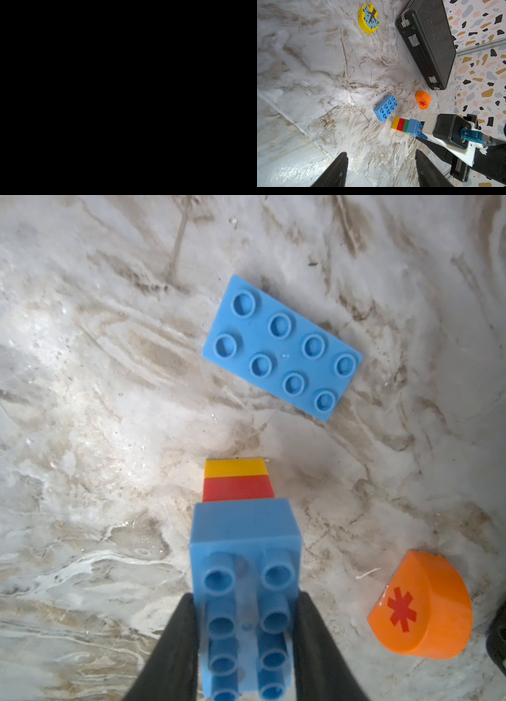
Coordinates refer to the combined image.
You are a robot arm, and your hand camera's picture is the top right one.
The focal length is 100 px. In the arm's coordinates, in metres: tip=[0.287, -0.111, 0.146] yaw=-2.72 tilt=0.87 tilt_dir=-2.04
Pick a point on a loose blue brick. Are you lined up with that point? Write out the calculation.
Loose blue brick: at (385, 107)
Spot straight below the gripper: (332, 128)
Error right in the image ≈ 0.111 m
Error up in the image ≈ 0.031 m
Image right, in the arm's axes = (cos(yaw), sin(yaw)) = (cos(-2.72), sin(-2.72)) = (-0.912, -0.409)
Image up, in the arm's axes = (-sin(yaw), cos(yaw)) = (0.409, -0.912)
Move = error right × image right + error up × image up = 0.111 × (-0.912, -0.409) + 0.031 × (0.409, -0.912) = (-0.089, -0.074) m
Target = tip + move = (0.287, -0.111) + (-0.089, -0.074) = (0.198, -0.185) m
Length of the move = √((-0.089)² + (-0.074)²) = 0.116 m
Lined up (within 0.02 m)? 0.116 ≥ 0.02, so no
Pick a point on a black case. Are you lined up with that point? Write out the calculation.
Black case: at (426, 42)
Spot straight below the gripper: (332, 128)
Error right in the image ≈ 0.234 m
Error up in the image ≈ 0.205 m
Image right, in the arm's axes = (cos(yaw), sin(yaw)) = (cos(-2.72), sin(-2.72)) = (-0.912, -0.409)
Image up, in the arm's axes = (-sin(yaw), cos(yaw)) = (0.409, -0.912)
Move = error right × image right + error up × image up = 0.234 × (-0.912, -0.409) + 0.205 × (0.409, -0.912) = (-0.130, -0.283) m
Target = tip + move = (0.287, -0.111) + (-0.130, -0.283) = (0.157, -0.394) m
Length of the move = √((-0.130)² + (-0.283)²) = 0.311 m
Lined up (within 0.02 m)? 0.311 ≥ 0.02, so no
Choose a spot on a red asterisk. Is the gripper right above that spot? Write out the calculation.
Red asterisk: at (422, 103)
Spot straight below the gripper: (332, 128)
Error right in the image ≈ 0.300 m
Error up in the image ≈ 0.038 m
Image right, in the arm's axes = (cos(yaw), sin(yaw)) = (cos(-2.72), sin(-2.72)) = (-0.912, -0.409)
Image up, in the arm's axes = (-sin(yaw), cos(yaw)) = (0.409, -0.912)
Move = error right × image right + error up × image up = 0.300 × (-0.912, -0.409) + 0.038 × (0.409, -0.912) = (-0.258, -0.157) m
Target = tip + move = (0.287, -0.111) + (-0.258, -0.157) = (0.029, -0.268) m
Length of the move = √((-0.258)² + (-0.157)²) = 0.302 m
Lined up (within 0.02 m)? 0.302 ≥ 0.02, so no
